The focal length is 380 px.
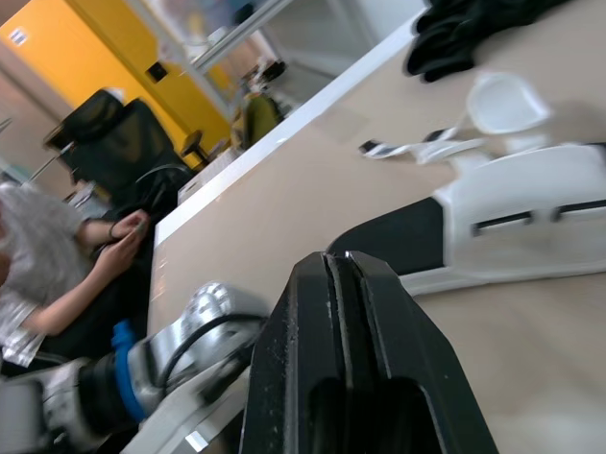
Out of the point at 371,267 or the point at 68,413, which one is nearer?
the point at 371,267

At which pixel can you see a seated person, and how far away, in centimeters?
[45,274], 112.9 centimeters

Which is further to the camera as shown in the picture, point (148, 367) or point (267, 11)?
point (267, 11)

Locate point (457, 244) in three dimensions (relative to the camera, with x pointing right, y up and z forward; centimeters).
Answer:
(10.5, -1.2, 25.3)

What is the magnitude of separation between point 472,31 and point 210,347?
1.608 ft

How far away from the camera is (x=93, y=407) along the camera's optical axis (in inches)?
10.48

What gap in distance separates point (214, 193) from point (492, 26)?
0.518 metres

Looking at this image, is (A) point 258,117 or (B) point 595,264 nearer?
(B) point 595,264

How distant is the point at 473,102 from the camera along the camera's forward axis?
343mm

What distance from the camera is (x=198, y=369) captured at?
0.249 m

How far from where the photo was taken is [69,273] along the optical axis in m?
1.210

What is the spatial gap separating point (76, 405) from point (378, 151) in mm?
407

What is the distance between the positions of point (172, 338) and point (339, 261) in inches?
8.63

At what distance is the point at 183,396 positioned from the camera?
0.172 metres

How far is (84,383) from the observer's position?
0.885ft

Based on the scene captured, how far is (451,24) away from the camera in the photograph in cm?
48.9

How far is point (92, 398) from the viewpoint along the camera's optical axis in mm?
267

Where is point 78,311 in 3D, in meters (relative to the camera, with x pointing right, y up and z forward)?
(-0.612, -0.230, 1.020)
